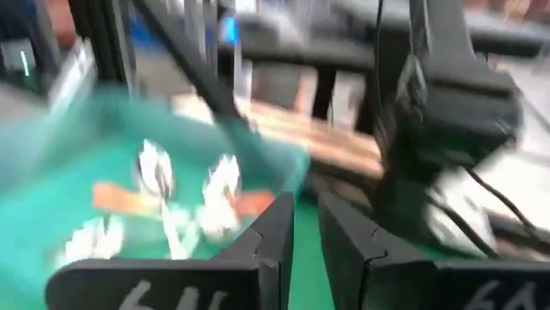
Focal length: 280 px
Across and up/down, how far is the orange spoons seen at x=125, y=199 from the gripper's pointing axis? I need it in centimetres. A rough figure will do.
left: 16 cm; down: 8 cm
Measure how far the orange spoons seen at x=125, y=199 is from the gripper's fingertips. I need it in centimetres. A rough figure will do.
22 cm
